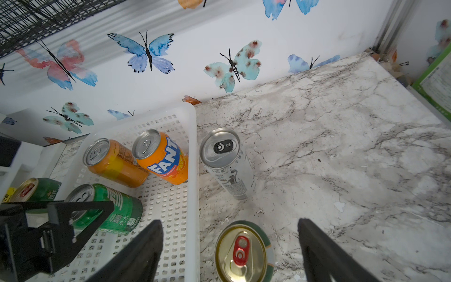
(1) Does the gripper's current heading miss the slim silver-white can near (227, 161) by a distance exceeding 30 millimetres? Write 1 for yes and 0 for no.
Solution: 0
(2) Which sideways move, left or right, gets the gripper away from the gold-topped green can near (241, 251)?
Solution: left
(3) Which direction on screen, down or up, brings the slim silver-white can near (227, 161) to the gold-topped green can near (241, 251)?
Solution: down
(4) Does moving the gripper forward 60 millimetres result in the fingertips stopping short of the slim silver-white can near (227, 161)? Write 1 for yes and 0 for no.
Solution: 1
